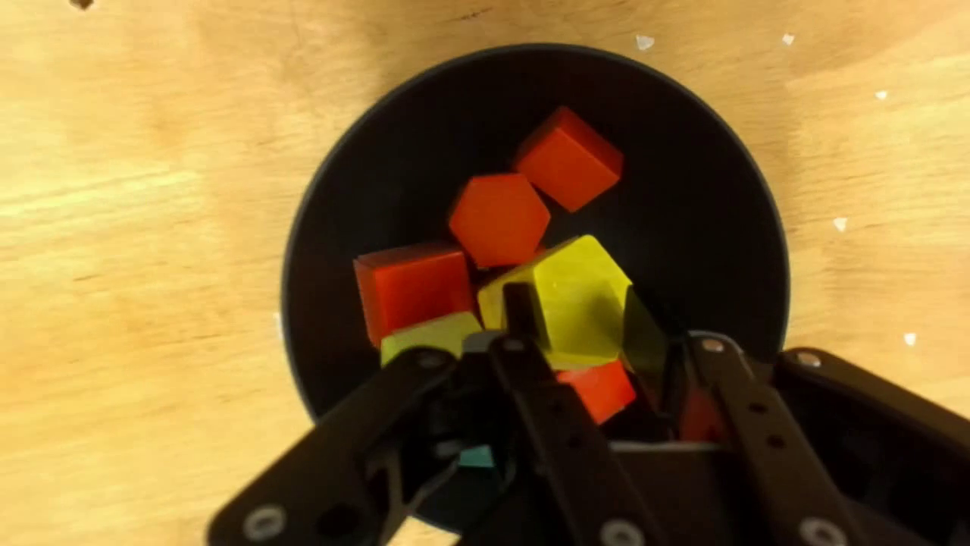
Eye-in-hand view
What's the length of the vector from the red hexagon near (500, 220) to the red cube near (570, 167) (millimeters)? No need to be exact. Spell it out. Answer: thirty-three millimetres
How far is it from the red box near (424, 291) over to the yellow block near (586, 291) (millimeters)? No need to be exact. Spell it out. Answer: fifty-nine millimetres
Find the true width of the red cube. Measure in millimeters. No need to be exact. Spell it out. Answer: thirty-five millimetres
The yellow block vs the red cube, which is nearer the lens? Answer: the yellow block
